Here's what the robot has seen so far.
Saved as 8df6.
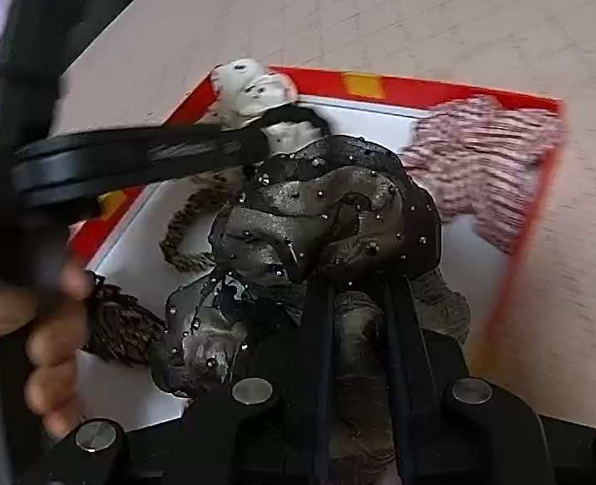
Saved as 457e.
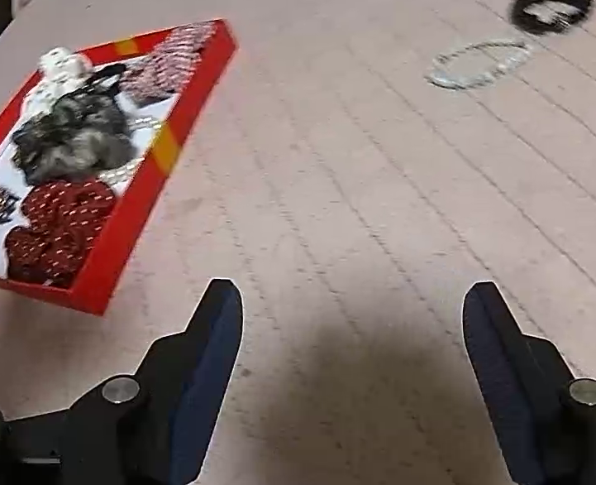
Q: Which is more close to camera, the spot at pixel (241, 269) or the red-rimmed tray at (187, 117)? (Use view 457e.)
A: the spot at pixel (241, 269)
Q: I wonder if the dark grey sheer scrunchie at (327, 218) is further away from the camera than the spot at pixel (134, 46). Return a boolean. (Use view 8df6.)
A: false
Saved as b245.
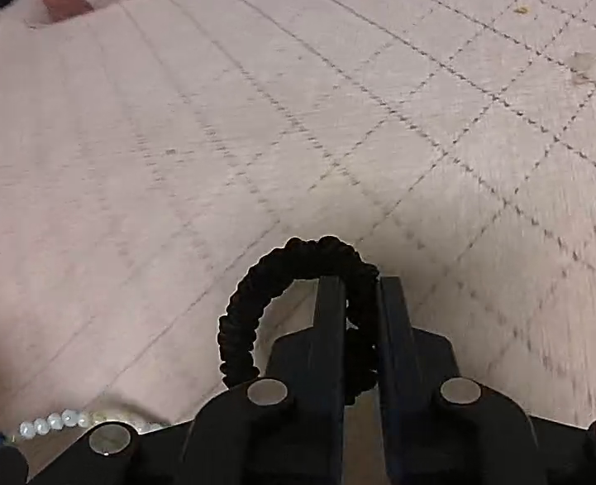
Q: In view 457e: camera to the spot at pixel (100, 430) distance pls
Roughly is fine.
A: It's 7 centimetres away.
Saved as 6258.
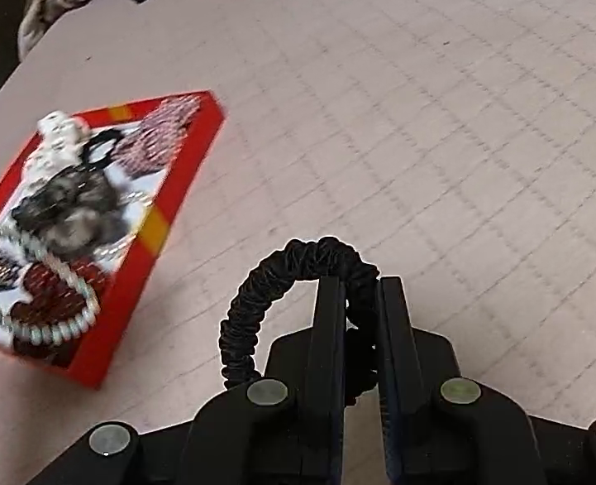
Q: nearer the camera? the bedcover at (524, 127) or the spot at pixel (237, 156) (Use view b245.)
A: The bedcover at (524, 127) is nearer.
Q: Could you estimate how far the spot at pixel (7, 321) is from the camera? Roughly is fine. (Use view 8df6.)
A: The depth is 14 centimetres.
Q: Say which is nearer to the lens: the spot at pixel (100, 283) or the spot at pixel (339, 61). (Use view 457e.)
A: The nearer one is the spot at pixel (100, 283).
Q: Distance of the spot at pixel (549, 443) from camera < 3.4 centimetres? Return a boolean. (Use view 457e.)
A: false
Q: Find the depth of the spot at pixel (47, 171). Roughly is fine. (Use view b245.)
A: About 29 centimetres.
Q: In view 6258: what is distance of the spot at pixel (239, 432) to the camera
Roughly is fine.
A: Close to 8 centimetres.
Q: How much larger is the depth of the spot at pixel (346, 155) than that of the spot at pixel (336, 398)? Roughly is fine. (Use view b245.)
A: Roughly 13 centimetres farther from the camera.
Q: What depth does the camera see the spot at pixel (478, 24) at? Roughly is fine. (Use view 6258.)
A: Looks like 37 centimetres.
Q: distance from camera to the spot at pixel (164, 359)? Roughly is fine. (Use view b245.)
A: Estimated at 20 centimetres.
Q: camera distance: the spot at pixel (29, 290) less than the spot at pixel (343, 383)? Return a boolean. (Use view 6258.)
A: false
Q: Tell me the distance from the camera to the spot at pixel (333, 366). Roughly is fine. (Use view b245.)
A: Approximately 9 centimetres.
